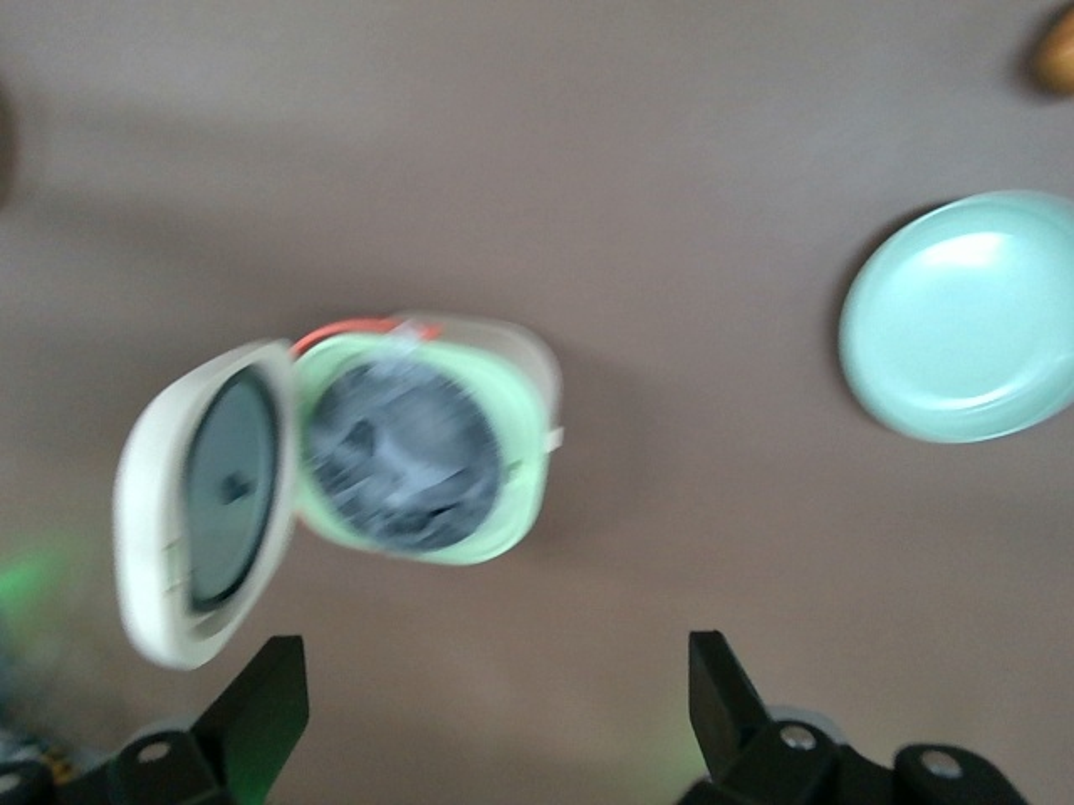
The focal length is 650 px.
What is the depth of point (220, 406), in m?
0.357
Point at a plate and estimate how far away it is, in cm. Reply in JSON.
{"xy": [965, 311], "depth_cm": 52.8}
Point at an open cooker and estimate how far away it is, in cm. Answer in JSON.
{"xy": [420, 445], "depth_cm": 43.2}
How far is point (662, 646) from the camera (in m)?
0.663
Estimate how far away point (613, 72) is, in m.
0.523
